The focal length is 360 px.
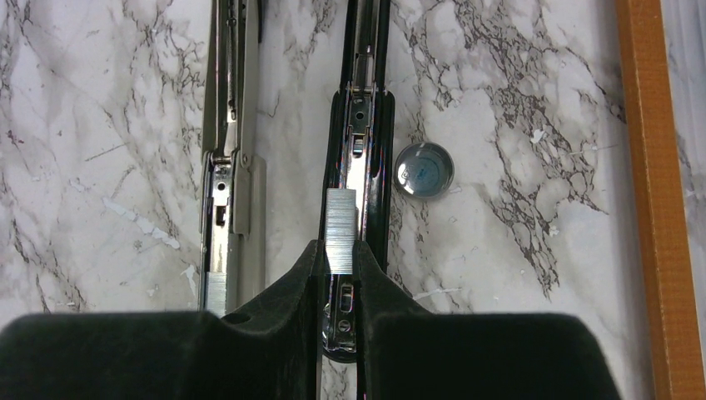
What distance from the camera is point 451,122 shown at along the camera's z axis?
215mm

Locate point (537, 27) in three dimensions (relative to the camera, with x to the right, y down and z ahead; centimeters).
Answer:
(11.0, -10.5, 21.6)

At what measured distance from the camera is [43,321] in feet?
0.111

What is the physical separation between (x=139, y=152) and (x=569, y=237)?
267 mm

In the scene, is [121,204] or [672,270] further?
[121,204]

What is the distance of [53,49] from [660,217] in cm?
37.9

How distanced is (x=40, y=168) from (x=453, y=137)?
0.877 feet

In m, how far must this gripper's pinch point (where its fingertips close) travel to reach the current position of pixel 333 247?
0.005

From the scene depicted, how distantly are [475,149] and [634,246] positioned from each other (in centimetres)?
10.3

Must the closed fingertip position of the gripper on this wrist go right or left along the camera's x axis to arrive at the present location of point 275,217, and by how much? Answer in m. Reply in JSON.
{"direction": "left", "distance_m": 0.043}

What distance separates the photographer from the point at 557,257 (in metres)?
0.203

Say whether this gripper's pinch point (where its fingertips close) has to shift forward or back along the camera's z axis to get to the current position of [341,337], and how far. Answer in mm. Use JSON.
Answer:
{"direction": "forward", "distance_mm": 34}

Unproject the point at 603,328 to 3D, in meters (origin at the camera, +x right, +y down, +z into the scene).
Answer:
(0.137, 0.070, 0.197)

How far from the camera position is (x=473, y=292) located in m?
0.205

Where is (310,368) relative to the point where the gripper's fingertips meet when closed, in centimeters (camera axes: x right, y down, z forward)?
(-0.6, 2.3, -5.9)

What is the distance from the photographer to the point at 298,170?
0.723 feet

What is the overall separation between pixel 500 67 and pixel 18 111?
0.316m

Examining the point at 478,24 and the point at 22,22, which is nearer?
the point at 478,24

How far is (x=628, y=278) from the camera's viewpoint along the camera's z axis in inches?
7.81

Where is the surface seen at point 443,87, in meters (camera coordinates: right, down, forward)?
(0.053, -0.069, 0.217)

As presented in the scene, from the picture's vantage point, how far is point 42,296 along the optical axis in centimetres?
22.7

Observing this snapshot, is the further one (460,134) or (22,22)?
(22,22)

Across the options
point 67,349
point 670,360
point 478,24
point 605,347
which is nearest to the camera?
point 67,349

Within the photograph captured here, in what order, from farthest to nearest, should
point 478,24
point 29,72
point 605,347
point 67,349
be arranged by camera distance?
point 29,72, point 478,24, point 605,347, point 67,349

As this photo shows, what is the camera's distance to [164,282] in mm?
221

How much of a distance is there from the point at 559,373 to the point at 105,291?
26.4cm

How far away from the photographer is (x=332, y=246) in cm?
15.2
